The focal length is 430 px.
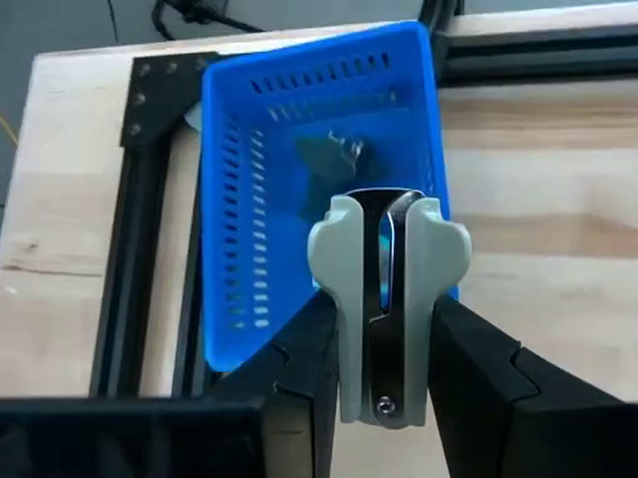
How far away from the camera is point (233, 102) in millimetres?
248

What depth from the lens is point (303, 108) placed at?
0.266 metres

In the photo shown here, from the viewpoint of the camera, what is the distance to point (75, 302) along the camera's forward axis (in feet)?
0.994

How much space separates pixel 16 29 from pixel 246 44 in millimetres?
1819

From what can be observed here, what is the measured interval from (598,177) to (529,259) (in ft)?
0.192

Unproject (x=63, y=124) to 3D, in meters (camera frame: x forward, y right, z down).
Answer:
(0.336, -0.195, -0.088)

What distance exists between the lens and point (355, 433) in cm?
23.6

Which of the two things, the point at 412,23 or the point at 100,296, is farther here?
the point at 100,296

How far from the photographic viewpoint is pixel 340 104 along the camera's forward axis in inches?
10.38

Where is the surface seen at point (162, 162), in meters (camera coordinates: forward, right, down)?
(0.290, -0.103, -0.051)

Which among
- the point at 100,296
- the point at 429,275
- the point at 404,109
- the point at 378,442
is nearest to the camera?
the point at 429,275

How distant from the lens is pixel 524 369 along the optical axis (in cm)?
6.4

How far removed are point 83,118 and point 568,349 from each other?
1.179 ft

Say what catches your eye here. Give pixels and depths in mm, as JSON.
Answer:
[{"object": "blue basket", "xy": [243, 211], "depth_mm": 247}, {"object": "pale grey staple remover", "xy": [384, 287], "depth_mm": 94}]

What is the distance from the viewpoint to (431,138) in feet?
0.640

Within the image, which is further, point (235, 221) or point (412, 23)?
point (235, 221)

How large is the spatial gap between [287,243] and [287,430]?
0.705 ft

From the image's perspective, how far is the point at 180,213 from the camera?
29.0 cm
